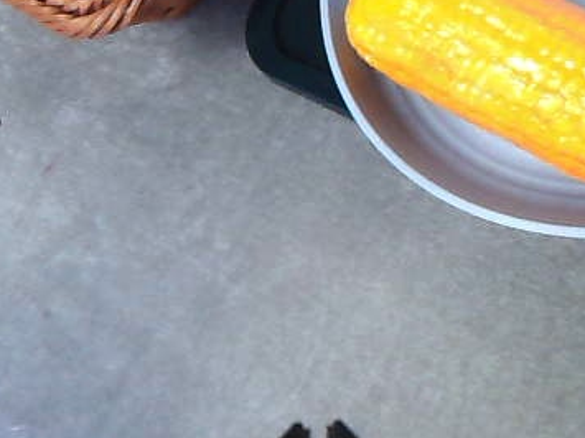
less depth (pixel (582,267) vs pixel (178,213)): pixel (582,267)
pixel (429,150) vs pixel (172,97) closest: pixel (429,150)
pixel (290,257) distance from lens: 11.5 inches
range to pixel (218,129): 12.6 inches
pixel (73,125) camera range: 14.0 inches
